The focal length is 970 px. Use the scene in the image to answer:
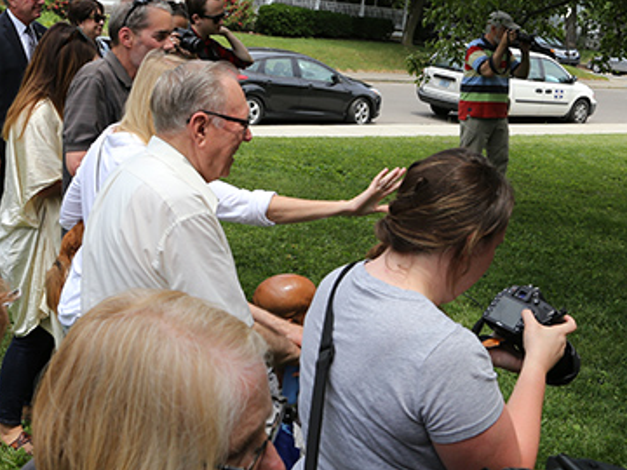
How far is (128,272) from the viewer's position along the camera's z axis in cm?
297

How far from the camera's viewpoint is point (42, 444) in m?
1.62

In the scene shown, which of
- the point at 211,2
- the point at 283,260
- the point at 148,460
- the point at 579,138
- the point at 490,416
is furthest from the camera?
the point at 579,138

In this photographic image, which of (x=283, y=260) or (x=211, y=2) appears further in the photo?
(x=283, y=260)

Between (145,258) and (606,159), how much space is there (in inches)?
567

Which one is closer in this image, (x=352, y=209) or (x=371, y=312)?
(x=371, y=312)

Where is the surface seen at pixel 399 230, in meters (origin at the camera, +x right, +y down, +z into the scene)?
(0.22, -0.01, 2.53)

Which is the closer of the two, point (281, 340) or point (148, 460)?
point (148, 460)

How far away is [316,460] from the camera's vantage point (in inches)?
96.9

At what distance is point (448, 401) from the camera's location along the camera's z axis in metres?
2.30

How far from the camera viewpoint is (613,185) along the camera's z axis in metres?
13.9

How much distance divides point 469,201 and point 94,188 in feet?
6.13

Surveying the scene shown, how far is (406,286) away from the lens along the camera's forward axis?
8.17 ft

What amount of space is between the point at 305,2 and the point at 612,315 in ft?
110

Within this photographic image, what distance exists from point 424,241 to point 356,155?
11.4m

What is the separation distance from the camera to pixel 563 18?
10491mm

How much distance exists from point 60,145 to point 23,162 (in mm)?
218

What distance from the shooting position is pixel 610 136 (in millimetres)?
19905

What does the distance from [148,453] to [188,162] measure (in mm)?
1691

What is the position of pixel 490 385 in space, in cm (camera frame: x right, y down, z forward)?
(40, 34, 234)

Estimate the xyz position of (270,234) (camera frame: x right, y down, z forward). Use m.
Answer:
(-0.41, -0.01, 9.18)

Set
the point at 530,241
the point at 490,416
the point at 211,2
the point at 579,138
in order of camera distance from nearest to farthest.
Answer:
the point at 490,416 < the point at 211,2 < the point at 530,241 < the point at 579,138

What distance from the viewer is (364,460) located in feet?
8.14
